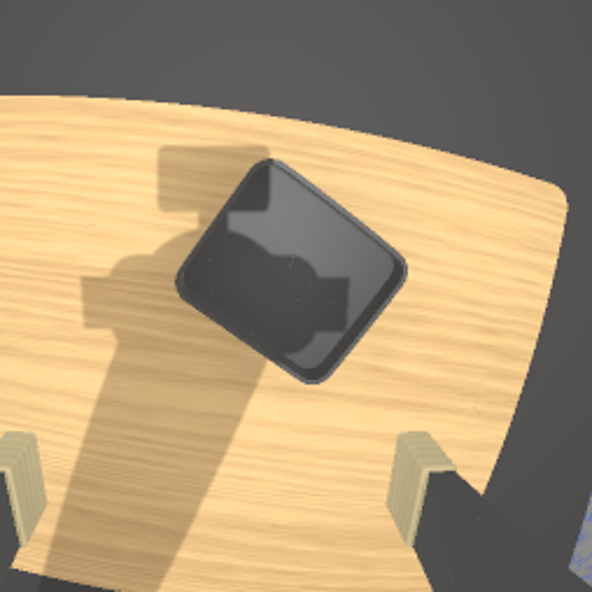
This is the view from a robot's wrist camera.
[request] In this picture, how far from the camera is the tray near [290, 273]? Reply in plain English.
[reply] The camera is separated from the tray near [290, 273] by 290 millimetres.
[request] distance camera the point at [395, 315]
Reply in plain English.
[reply] The point at [395, 315] lies at roughly 306 millimetres from the camera.
[request] How far into the scene is the point at [273, 278], counting from the camera? Reply in plain English.
[reply] Relative to the camera, the point at [273, 278] sits at a depth of 290 millimetres.
[request] The tray near [290, 273] from the point at [124, 385], distance? Reply in plain English.
[reply] The 3D distance between the tray near [290, 273] and the point at [124, 385] comes to 121 millimetres.
